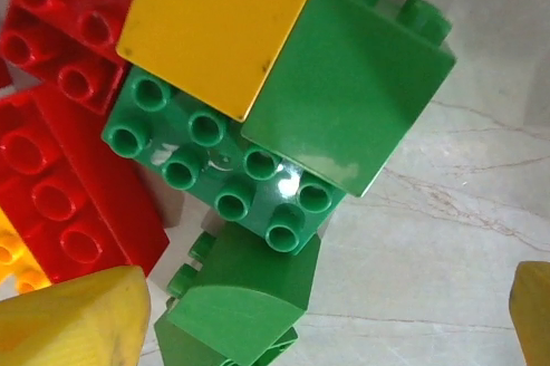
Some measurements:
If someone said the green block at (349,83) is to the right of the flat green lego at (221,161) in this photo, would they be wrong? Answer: No.
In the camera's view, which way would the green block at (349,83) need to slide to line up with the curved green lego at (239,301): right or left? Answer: Left.
